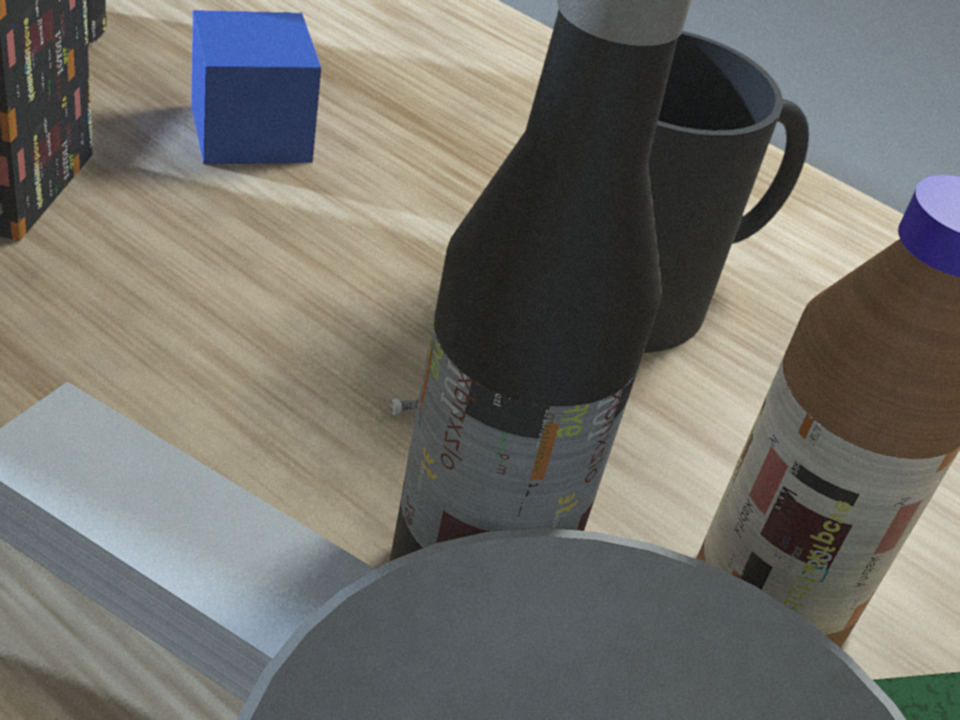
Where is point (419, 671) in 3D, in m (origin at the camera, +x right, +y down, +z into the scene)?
(-0.018, 0.091, 0.368)

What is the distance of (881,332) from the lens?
0.353 metres

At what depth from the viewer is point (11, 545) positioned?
0.415 m

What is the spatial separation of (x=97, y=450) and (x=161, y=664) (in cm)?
7.3

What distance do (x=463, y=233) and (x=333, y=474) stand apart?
6.15 inches

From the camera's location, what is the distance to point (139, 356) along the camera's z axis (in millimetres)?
491

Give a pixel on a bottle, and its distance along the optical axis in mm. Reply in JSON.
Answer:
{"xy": [547, 292], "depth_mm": 317}

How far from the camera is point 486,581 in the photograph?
0.372m

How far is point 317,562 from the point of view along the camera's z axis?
392mm

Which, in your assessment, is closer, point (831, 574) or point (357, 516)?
point (831, 574)

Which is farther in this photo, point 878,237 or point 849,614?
point 878,237

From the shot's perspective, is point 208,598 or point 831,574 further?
point 831,574

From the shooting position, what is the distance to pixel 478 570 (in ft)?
1.209

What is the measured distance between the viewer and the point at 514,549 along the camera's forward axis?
369 mm

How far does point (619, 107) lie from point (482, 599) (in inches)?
6.10

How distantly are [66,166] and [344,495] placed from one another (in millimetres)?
215

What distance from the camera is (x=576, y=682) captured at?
15.10 inches

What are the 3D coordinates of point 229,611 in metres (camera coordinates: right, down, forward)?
(-0.074, 0.074, 0.373)
